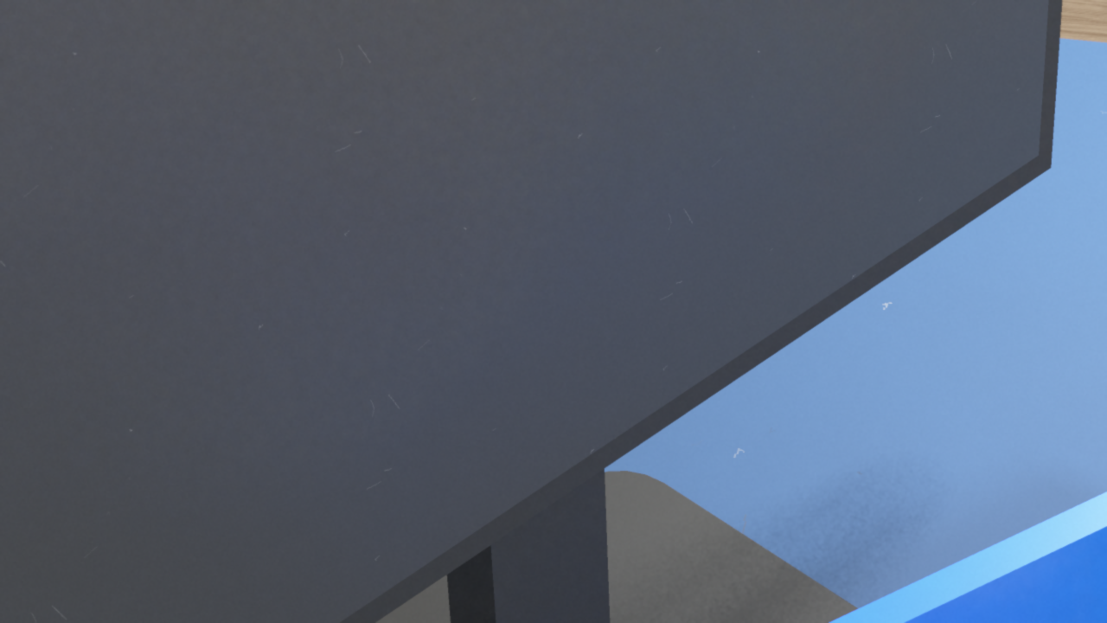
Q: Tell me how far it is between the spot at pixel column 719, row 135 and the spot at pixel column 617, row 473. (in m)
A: 0.23 m
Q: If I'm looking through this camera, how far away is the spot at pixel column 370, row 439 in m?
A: 1.09 m
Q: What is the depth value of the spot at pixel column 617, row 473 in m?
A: 1.34 m
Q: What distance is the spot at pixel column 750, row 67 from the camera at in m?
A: 1.15 m
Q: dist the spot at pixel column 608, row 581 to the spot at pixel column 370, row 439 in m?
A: 0.18 m
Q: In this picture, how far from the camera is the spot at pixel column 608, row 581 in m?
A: 1.24 m
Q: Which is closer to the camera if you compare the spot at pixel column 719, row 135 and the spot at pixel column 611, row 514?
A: the spot at pixel column 719, row 135
